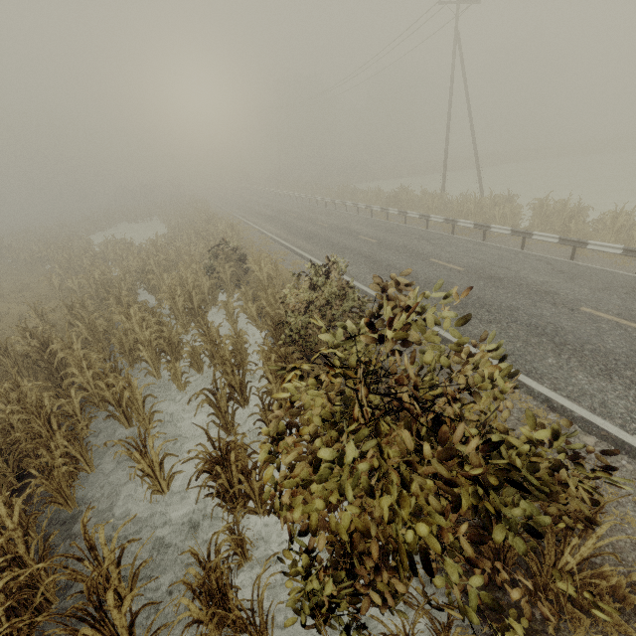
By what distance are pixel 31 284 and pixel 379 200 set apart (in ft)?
75.6

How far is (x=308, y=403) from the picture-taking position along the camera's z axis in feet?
9.59

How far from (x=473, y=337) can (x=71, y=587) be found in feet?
30.1

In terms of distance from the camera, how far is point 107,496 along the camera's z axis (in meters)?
5.98

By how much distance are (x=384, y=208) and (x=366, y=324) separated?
20772mm

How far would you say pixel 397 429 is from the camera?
10.2 feet

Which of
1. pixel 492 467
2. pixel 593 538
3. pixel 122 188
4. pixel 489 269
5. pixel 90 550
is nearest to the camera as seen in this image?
pixel 492 467

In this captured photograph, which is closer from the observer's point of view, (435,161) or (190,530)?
(190,530)

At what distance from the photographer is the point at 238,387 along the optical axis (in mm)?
7262

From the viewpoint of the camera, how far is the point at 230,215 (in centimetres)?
3309

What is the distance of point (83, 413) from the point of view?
733 cm

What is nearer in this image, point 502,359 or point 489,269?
point 502,359

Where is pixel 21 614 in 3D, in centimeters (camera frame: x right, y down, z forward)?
(-375, 375, 402)

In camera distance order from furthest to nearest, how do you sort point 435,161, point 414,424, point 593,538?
point 435,161, point 593,538, point 414,424

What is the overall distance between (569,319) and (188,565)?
9.96 metres

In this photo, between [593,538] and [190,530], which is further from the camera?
[190,530]

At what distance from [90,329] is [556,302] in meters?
13.9

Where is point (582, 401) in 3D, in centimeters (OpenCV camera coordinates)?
(501, 159, 602)

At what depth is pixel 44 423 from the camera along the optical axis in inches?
222
